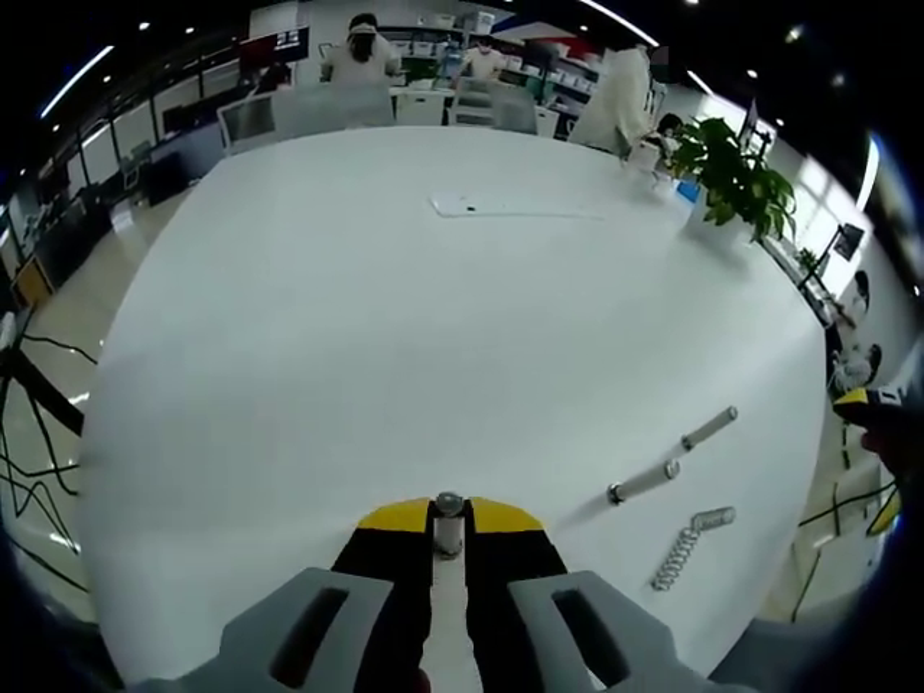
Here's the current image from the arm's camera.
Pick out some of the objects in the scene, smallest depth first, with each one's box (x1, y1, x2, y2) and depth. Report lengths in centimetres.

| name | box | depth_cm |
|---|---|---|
| metal spring | [651, 527, 702, 592] | 13.4 |
| grey office chair | [488, 82, 539, 134] | 176.3 |
| grey office chair | [449, 78, 495, 127] | 193.9 |

